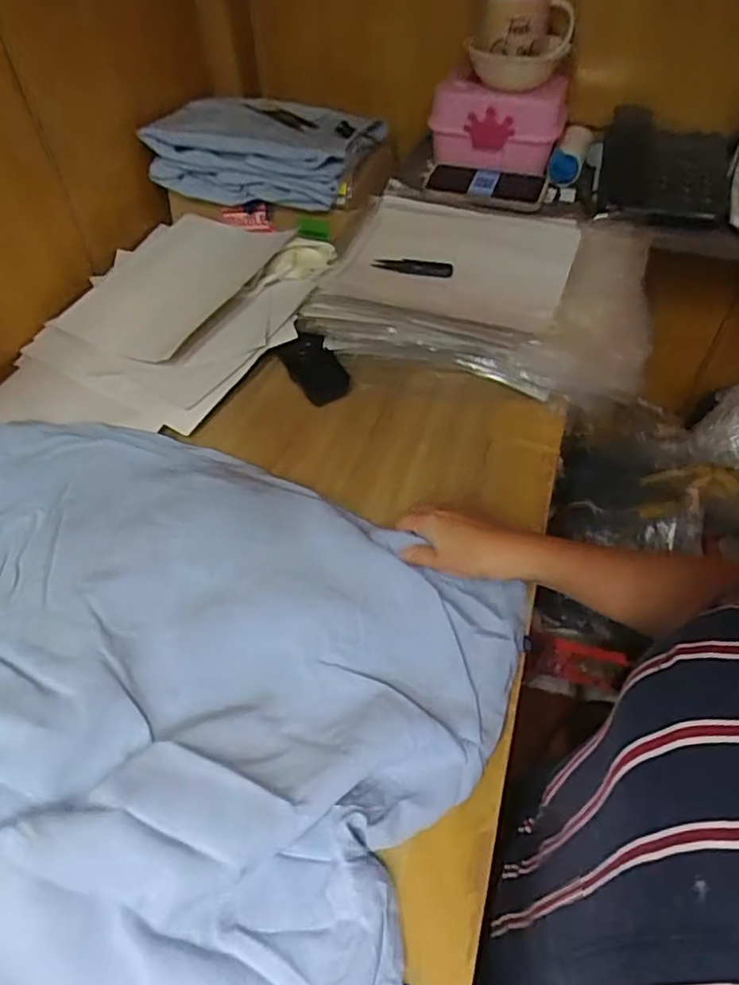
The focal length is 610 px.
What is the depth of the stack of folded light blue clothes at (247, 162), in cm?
82.3
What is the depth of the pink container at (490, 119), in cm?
81.8
